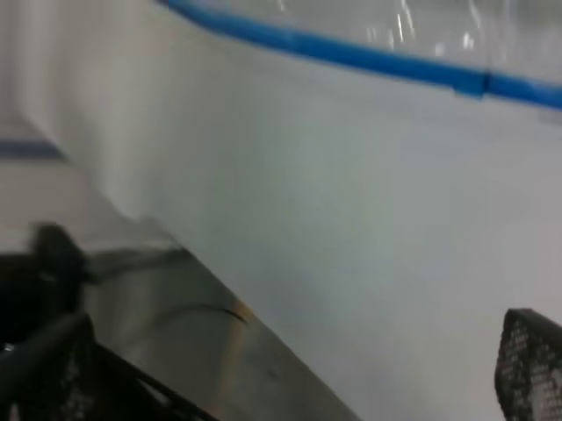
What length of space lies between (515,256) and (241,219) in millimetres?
202

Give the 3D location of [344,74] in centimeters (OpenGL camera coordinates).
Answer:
(3.8, 8.2, -31.2)

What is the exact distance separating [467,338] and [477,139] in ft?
0.312

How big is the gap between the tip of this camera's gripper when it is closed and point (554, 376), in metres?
0.051

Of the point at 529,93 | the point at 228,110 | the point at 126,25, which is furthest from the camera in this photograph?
the point at 126,25

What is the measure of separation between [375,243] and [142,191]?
281 mm

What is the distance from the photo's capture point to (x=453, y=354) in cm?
26.1

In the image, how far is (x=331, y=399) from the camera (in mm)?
323

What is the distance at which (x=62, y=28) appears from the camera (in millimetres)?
646

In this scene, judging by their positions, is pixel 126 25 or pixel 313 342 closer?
pixel 313 342

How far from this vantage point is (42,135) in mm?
716

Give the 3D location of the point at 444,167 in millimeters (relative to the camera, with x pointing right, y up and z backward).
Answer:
(82, 23, -264)

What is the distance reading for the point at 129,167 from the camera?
525mm

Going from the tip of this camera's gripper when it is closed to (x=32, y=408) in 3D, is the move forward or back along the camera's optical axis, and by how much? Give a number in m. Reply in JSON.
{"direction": "back", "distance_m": 0.026}

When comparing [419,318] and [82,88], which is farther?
[82,88]

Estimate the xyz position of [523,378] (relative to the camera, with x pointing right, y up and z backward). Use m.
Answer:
(0.051, -0.034, -0.111)

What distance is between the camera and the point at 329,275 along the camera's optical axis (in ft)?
1.061

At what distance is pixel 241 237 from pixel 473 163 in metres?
0.187

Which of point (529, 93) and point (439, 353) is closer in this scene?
point (529, 93)

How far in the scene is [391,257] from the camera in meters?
0.289

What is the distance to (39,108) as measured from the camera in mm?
717

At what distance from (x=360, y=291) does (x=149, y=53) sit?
0.313m

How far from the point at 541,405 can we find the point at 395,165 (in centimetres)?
19.3

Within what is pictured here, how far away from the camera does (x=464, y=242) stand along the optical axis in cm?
25.6

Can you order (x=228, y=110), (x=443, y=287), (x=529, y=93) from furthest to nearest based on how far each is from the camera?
(x=228, y=110)
(x=443, y=287)
(x=529, y=93)

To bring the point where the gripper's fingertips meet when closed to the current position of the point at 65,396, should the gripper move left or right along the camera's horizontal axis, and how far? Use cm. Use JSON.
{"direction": "left", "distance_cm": 4.7}

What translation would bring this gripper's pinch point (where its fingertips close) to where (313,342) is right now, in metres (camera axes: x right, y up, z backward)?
(0.016, -0.050, -0.215)
